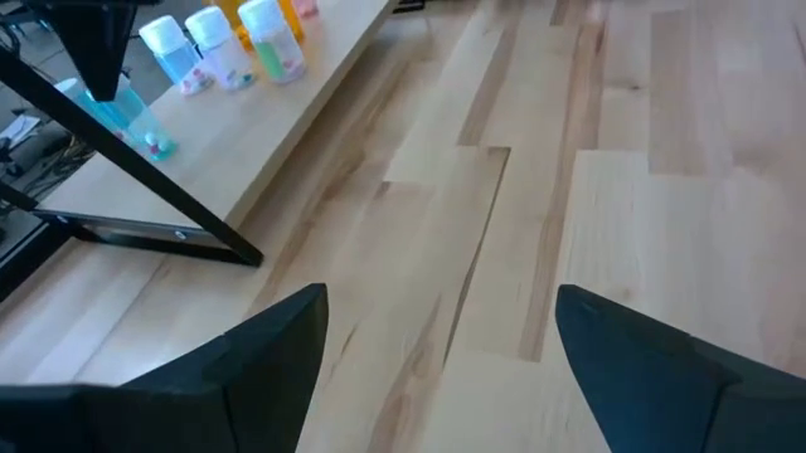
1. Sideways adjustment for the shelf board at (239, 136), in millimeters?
Left: 140 millimeters.
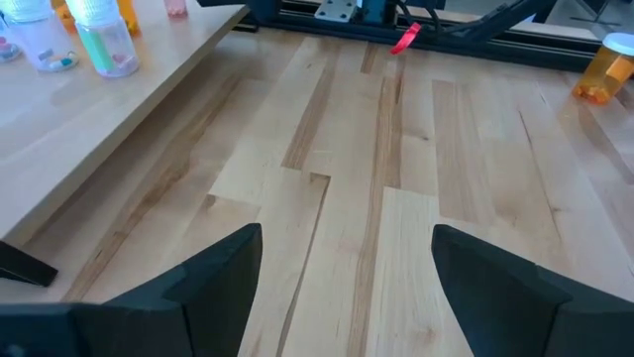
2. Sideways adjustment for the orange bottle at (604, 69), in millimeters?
Right: 305 millimeters.
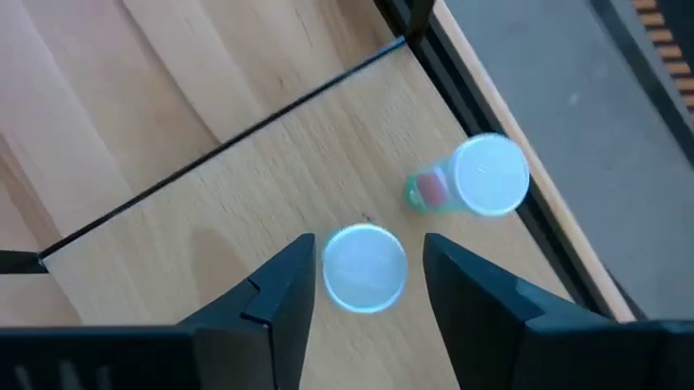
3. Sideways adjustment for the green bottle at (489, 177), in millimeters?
Right: 36 millimeters.
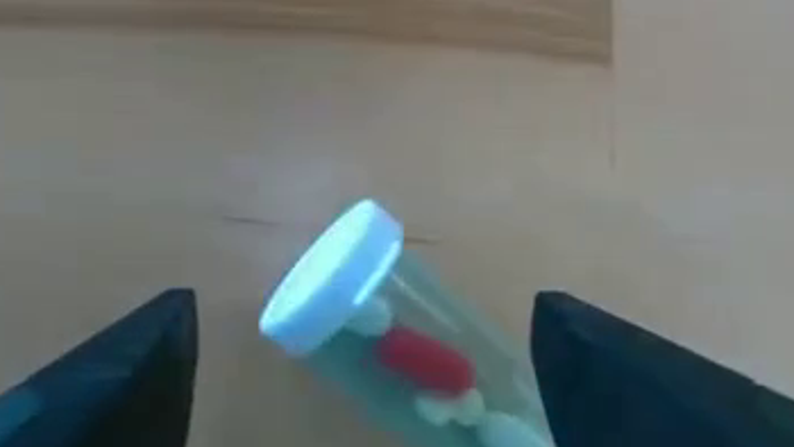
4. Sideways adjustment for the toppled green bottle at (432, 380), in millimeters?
Right: 12 millimeters.
